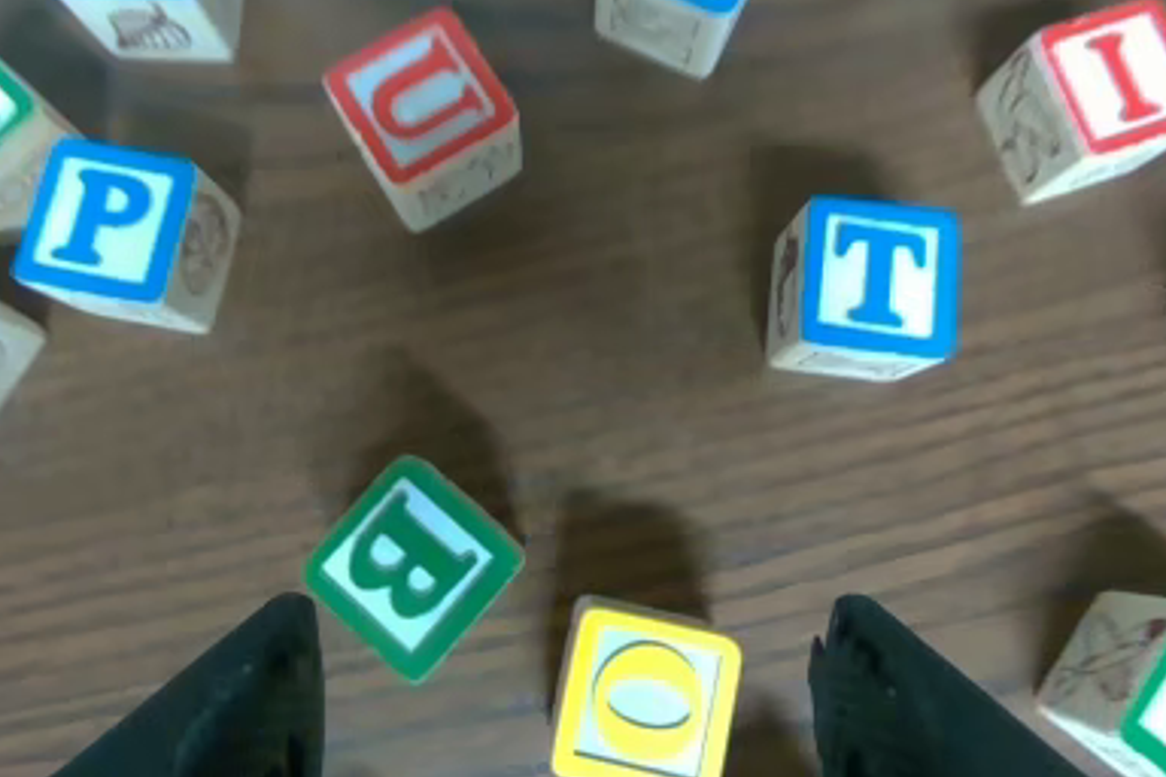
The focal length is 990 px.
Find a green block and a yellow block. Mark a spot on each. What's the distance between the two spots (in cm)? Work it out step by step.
Green block: pixel (417, 559), depth: about 17.8 cm
Yellow block: pixel (648, 699), depth: about 17.3 cm
Offset across the image: about 4.7 cm
Depth offset = 17.8 - 17.3 = 0.5 cm
Straight-line distance = sqrt(offset across the image^2 + depth offset^2) = sqrt(4.7^2 + 0.5^2) = 4.7 cm
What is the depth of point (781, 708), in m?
0.203
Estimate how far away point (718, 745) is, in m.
0.172
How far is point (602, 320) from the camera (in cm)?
21.9
